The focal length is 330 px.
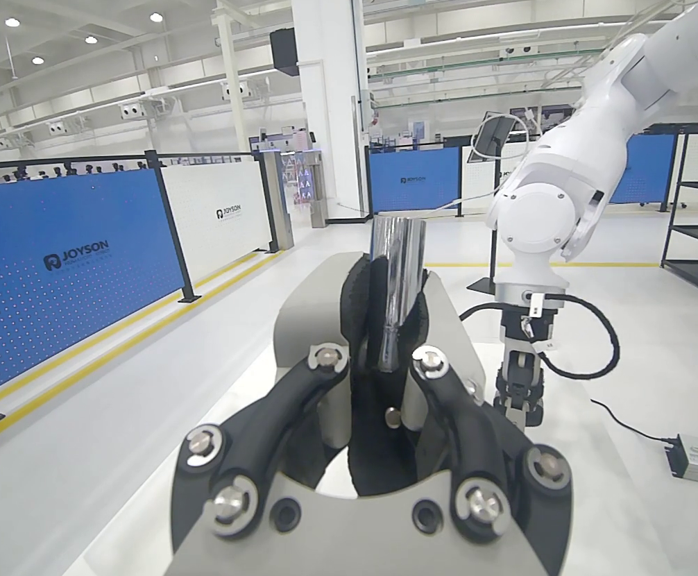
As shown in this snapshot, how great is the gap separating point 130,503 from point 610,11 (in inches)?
301.61

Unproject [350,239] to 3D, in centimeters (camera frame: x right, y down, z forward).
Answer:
(2.3, -61.5, 425.0)

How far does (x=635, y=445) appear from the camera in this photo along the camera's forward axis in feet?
3.595

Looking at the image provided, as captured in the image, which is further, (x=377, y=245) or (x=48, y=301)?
(x=48, y=301)

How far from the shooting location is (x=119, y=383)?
178.1 centimetres

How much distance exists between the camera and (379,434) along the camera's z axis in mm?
110

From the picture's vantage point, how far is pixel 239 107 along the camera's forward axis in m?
5.291

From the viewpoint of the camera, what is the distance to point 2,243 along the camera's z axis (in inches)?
62.49

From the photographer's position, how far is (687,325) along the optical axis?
5.644 ft

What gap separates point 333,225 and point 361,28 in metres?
2.729

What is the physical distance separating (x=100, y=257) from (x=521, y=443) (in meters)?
2.600

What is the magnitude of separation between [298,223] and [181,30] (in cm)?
369.0

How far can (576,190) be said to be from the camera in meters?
0.353

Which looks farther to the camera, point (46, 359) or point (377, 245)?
point (46, 359)

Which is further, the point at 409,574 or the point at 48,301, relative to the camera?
the point at 48,301

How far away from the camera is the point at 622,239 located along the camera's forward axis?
3.166 m

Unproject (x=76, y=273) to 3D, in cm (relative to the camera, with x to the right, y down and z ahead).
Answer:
(-161.9, -8.8, 195.5)
